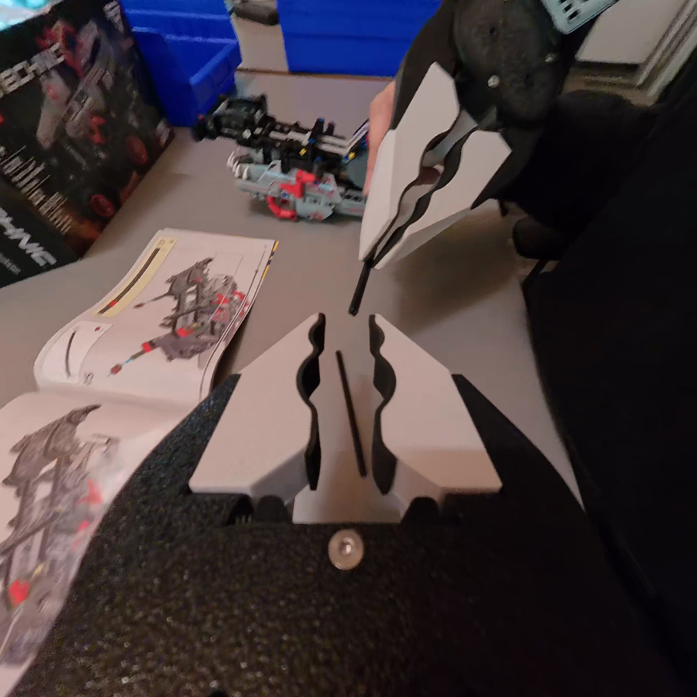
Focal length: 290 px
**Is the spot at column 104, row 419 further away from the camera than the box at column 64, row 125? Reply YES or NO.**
NO

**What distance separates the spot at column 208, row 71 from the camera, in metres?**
0.419

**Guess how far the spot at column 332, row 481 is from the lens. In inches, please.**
7.4

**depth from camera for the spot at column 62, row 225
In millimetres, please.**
267

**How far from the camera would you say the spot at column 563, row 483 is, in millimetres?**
64

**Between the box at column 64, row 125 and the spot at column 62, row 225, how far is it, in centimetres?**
8.9

